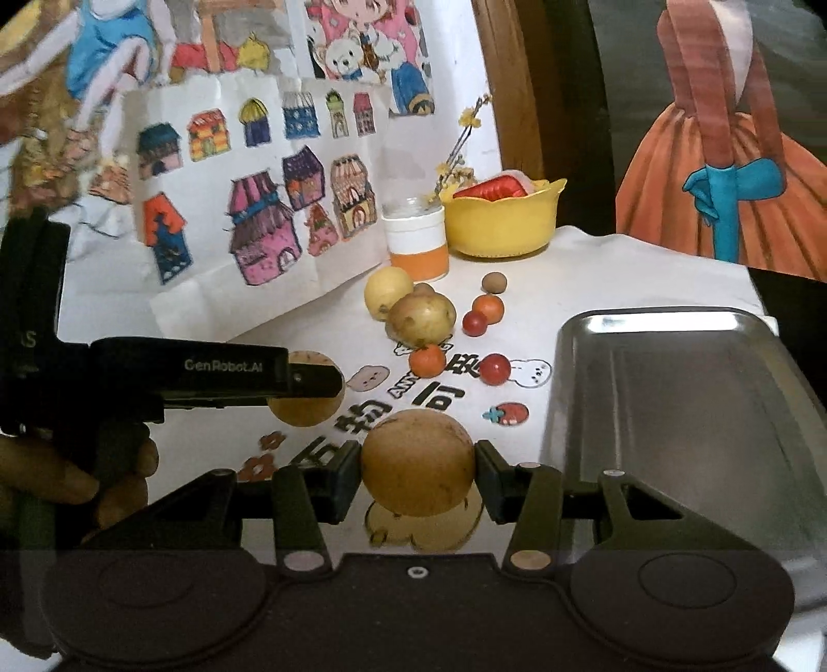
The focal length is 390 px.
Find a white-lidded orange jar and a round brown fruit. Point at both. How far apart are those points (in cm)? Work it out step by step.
White-lidded orange jar: at (414, 223), depth ≈ 46.0 cm
Round brown fruit: at (417, 458), depth ≈ 12.4 cm
Difference in the image plane ≈ 19.9 cm
Depth difference = 46.0 - 12.4 = 33.6 cm
Total distance = √(difference in the image plane² + depth difference²) = √(19.9² + 33.6²) = 39.1 cm
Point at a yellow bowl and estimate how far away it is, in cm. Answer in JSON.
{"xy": [506, 227], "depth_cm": 48.7}
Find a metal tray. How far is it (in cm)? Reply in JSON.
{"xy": [696, 402], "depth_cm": 22.3}
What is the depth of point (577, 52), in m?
0.579
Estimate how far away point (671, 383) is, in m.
0.247
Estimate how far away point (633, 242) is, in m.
0.539
